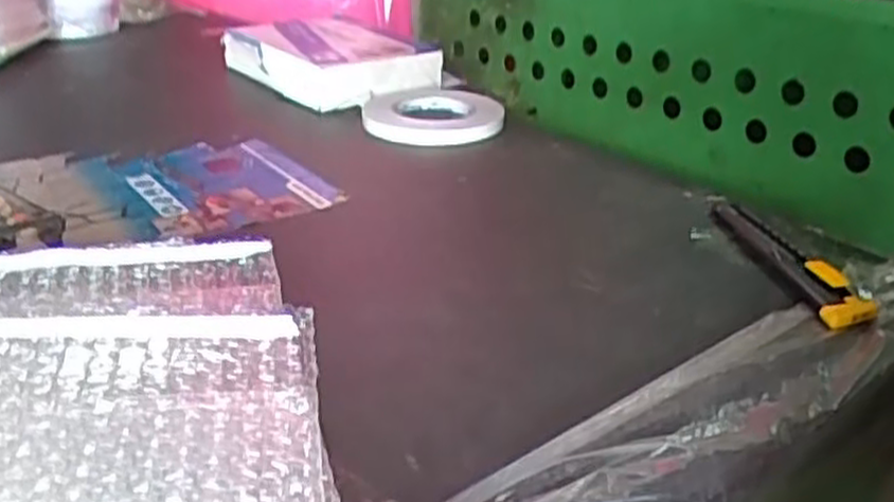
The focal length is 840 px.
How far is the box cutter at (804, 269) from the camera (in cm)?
55.0
